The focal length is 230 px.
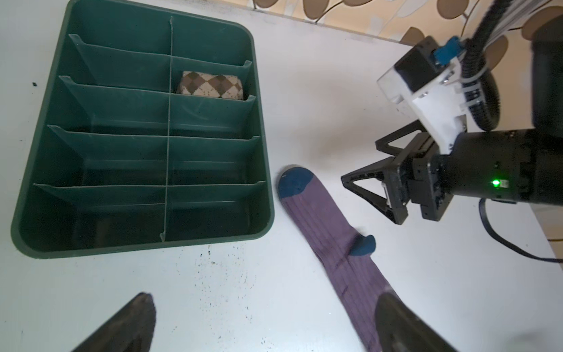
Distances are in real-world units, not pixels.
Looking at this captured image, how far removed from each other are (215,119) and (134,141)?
0.12m

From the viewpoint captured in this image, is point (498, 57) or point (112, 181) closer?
point (112, 181)

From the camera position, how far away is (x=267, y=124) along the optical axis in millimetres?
405

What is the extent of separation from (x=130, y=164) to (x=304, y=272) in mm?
285

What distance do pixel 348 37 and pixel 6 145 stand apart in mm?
668

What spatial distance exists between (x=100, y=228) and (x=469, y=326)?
58.3cm

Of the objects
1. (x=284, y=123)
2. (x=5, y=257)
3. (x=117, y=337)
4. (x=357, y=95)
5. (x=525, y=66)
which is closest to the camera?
(x=117, y=337)

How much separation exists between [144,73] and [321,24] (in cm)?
46.3

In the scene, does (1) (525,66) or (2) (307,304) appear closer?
(2) (307,304)

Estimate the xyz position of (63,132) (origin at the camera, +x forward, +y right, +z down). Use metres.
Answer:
(0.225, -0.233, -0.044)

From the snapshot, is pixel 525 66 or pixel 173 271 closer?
pixel 173 271

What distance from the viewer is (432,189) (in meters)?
0.21

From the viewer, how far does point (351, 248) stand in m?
0.37

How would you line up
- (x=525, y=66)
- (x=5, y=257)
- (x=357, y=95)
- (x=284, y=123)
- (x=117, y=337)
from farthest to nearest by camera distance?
(x=525, y=66) → (x=357, y=95) → (x=284, y=123) → (x=5, y=257) → (x=117, y=337)

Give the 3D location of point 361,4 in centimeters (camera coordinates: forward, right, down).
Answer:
(56.8, 19.1, -39.1)

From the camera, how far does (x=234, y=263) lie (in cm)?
30.4

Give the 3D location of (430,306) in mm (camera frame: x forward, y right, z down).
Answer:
(389, 244, 201)

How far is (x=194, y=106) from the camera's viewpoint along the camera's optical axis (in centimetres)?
31.3

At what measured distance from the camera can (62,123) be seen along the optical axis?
0.24m

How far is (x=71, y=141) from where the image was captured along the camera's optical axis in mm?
241

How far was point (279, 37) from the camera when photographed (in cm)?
49.5

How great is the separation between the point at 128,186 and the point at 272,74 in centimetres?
33.0

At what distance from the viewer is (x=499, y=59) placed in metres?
0.70
